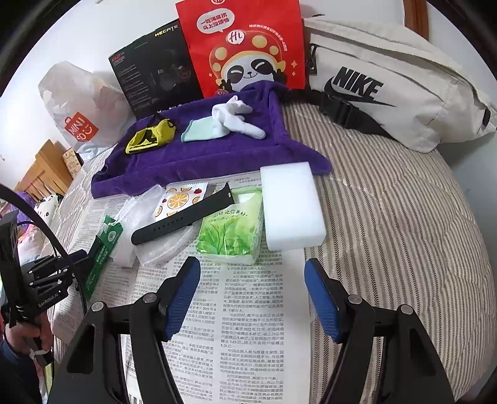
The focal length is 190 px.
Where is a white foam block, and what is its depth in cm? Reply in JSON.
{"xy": [294, 220], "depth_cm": 15.8}
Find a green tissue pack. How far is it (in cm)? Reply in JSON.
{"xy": [230, 235], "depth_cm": 16.3}
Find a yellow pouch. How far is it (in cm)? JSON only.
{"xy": [152, 136], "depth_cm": 31.5}
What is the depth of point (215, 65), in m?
0.300
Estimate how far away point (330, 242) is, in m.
0.169
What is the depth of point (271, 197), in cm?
17.5
